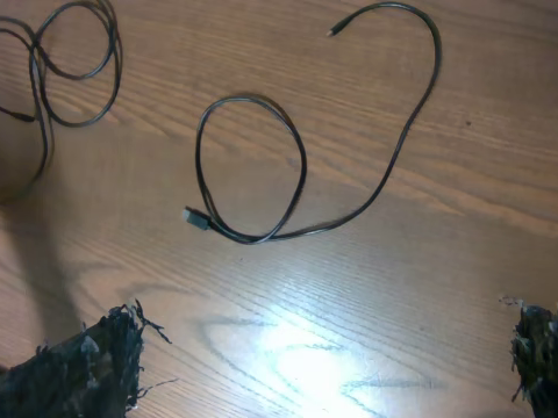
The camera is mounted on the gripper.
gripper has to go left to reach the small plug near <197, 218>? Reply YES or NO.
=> YES
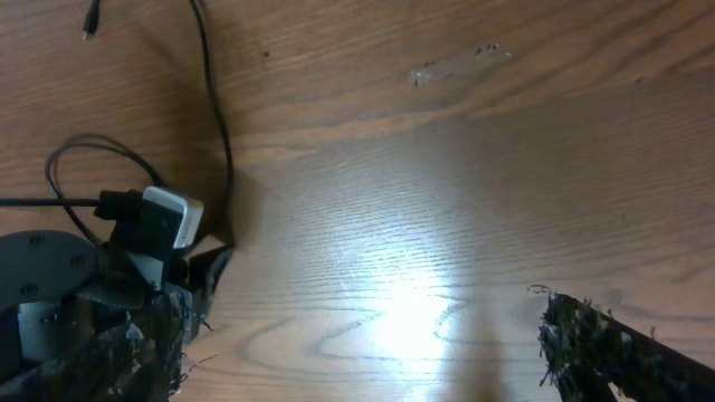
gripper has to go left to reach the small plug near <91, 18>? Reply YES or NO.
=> YES
